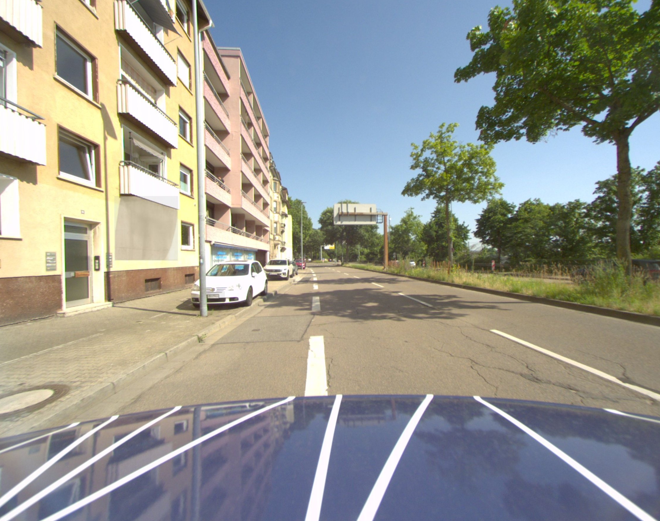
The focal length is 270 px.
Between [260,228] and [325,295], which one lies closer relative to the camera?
[325,295]

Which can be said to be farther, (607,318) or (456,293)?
(456,293)

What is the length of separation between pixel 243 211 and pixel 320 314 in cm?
1741

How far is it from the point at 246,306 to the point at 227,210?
13.9m

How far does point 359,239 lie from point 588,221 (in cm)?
3563

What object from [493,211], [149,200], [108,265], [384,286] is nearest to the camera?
[108,265]

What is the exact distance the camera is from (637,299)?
6555mm

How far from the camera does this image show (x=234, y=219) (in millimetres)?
24674

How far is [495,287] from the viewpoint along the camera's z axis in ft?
37.0

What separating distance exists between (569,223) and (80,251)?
3471cm

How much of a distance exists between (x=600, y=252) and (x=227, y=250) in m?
31.5

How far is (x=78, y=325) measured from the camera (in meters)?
6.93

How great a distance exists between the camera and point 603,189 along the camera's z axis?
2105cm

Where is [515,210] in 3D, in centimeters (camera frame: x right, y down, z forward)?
(2097, -564, 2948)

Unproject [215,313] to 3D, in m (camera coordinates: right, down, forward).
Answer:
(-3.49, 1.63, 8.35)

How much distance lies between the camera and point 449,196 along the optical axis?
53.7ft

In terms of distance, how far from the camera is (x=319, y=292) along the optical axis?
532 inches

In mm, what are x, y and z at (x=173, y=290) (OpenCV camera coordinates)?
(-7142, 1365, 12533)

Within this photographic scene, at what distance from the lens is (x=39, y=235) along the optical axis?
22.5 feet

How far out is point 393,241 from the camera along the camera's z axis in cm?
6620

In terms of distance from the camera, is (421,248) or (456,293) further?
(421,248)

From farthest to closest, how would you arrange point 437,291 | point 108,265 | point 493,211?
point 493,211 → point 437,291 → point 108,265

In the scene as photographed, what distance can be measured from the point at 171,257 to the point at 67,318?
541 centimetres
